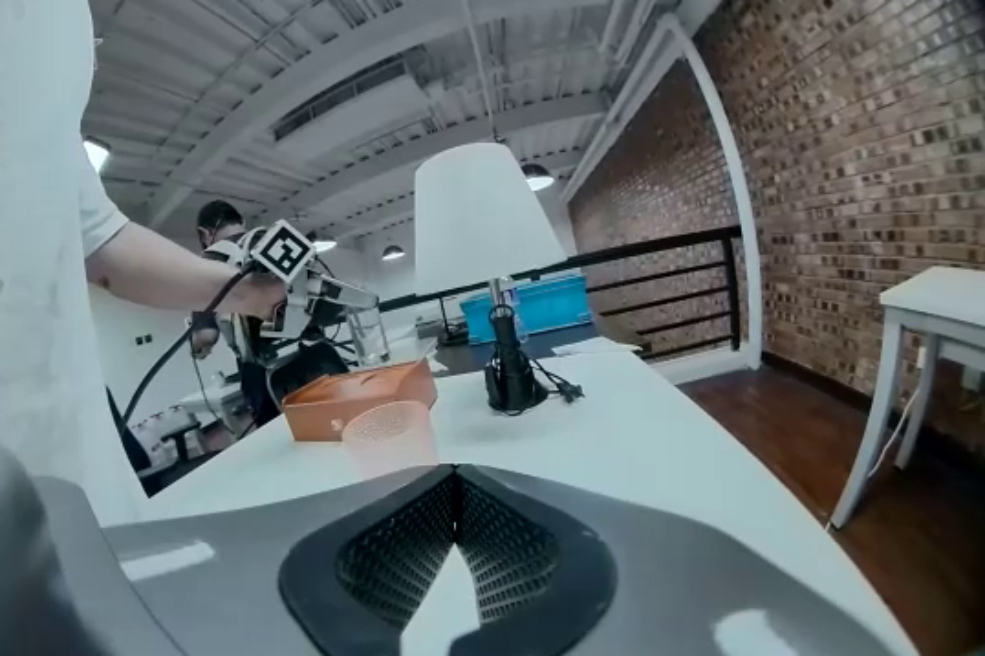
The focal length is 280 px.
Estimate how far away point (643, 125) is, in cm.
216.3
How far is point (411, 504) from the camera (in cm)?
7.5
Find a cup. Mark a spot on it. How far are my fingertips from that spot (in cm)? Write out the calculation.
Where the fingertips would meet: at (436, 460), depth ≈ 10.7 cm
Cup: at (383, 429), depth ≈ 25.9 cm
Forward = object depth - fingertip depth = 25.9 - 10.7 = 15.2 cm
Right of the fingertips ≈ -6.1 cm
Down from the fingertips ≈ 4.4 cm
Total distance = sqrt(forward^2 + right^2 + down^2) = sqrt(15.2^2 + (-6.1)^2 + 4.4^2) = 17.0 cm
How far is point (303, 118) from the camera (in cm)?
206.3
